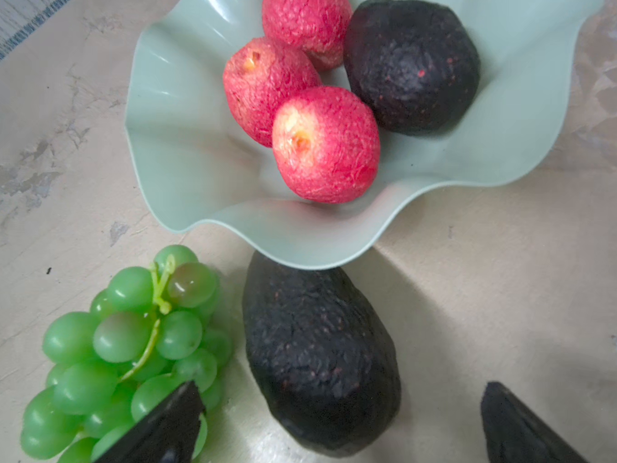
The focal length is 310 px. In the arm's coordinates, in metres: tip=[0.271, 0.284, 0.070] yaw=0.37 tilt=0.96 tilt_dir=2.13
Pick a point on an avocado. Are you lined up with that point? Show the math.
Avocado: pixel (319, 361)
Where the gripper would land if it went straight down: (342, 403)
Gap right in the image ≈ -0.007 m
Gap up in the image ≈ 0.011 m
Image right, in the arm's axes = (cos(yaw), sin(yaw)) = (cos(0.37), sin(0.37)) = (0.932, 0.362)
Image up, in the arm's axes = (-sin(yaw), cos(yaw)) = (-0.362, 0.932)
Move = gap right × image right + gap up × image up = -0.007 × (0.932, 0.362) + 0.011 × (-0.362, 0.932) = (-0.011, 0.008) m
Goal = tip + move = (0.271, 0.284) + (-0.011, 0.008) = (0.260, 0.292) m
Distance to move = √((-0.011)² + 0.008²) = 0.014 m
Lined up (within 0.02 m)? 0.014 < 0.02, so yes
